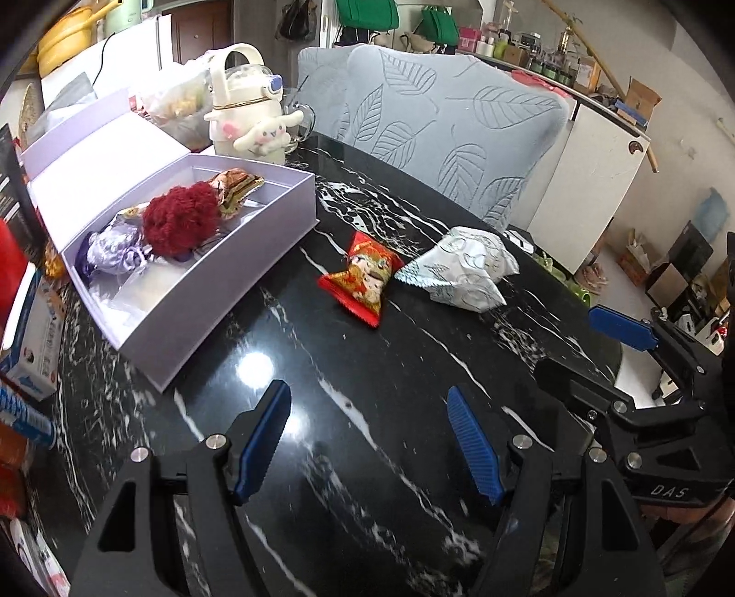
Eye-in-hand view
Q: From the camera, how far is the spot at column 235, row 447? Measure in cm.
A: 7.1 cm
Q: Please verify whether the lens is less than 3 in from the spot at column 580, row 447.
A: nope
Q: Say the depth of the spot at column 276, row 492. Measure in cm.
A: 13.6 cm
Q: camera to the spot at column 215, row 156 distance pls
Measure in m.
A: 0.274 m
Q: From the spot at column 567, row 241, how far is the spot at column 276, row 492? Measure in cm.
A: 170.1 cm
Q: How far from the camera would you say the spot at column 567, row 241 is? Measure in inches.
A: 49.4 in
